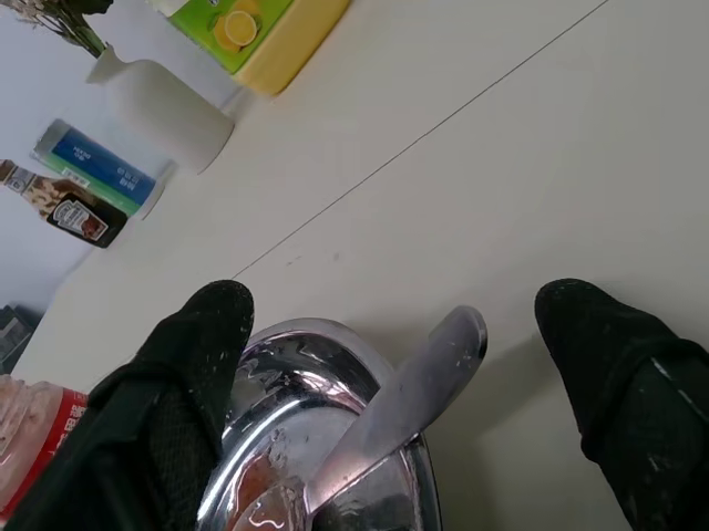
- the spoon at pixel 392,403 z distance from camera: 9.2 cm.
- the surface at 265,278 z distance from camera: 25.9 cm.
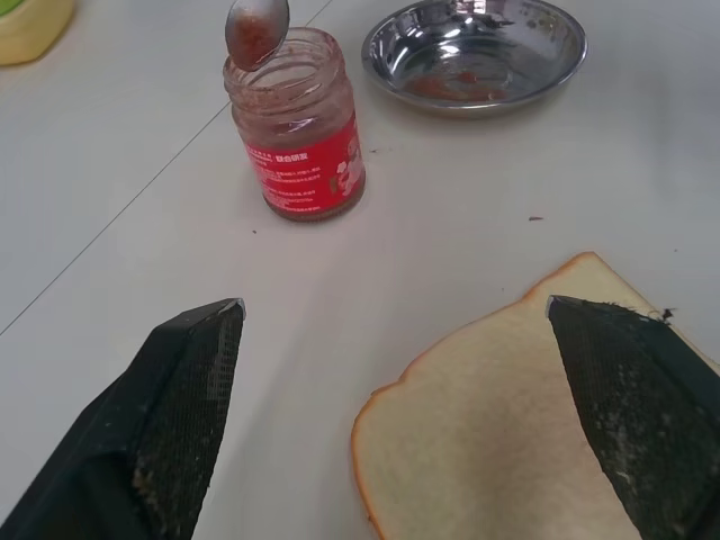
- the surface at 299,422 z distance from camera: 18.1 cm.
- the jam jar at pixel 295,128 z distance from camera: 19.6 cm.
